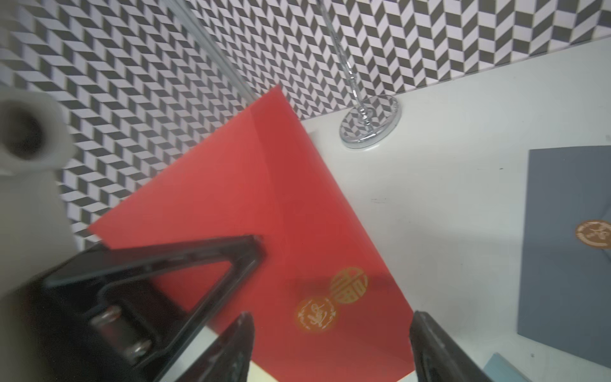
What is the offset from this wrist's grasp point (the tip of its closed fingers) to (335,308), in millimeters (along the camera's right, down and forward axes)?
(9, 10, 31)

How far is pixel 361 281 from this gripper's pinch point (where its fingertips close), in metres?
0.034

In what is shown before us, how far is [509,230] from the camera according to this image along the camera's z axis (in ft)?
0.793

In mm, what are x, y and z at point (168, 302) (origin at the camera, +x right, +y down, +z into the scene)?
(-81, 52, 114)

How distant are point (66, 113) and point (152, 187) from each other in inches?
22.18

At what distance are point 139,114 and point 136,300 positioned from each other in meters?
0.586

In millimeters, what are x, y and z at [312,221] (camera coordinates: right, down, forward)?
(-4, 10, 108)

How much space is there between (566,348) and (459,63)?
0.442 metres

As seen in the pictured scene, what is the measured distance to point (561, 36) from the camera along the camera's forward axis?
0.333 meters

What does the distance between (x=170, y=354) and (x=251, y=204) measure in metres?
0.080

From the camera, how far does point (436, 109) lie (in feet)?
1.322

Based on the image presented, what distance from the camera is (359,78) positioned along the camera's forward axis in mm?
526

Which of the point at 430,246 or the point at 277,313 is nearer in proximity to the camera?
the point at 277,313

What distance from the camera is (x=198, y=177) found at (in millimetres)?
99

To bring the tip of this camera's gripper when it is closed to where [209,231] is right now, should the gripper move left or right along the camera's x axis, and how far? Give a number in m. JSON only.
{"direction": "left", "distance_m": 0.056}

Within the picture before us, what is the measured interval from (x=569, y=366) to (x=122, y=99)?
0.802 m

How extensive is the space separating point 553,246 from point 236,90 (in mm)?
791

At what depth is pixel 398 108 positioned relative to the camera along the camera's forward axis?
444 millimetres

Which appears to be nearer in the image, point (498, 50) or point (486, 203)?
point (486, 203)

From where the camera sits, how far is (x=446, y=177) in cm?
31.9

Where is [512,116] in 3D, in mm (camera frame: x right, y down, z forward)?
(286, -116, 318)

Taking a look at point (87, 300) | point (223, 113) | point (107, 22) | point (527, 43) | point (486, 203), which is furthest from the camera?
point (223, 113)

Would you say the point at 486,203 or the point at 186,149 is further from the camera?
the point at 186,149

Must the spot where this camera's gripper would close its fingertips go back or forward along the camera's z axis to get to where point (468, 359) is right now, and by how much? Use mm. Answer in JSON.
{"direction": "back", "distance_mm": 27}

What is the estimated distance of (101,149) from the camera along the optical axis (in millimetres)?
471

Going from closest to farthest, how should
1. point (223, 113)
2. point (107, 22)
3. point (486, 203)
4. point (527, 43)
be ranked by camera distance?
point (486, 203) → point (527, 43) → point (107, 22) → point (223, 113)

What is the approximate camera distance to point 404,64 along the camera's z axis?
0.459 m
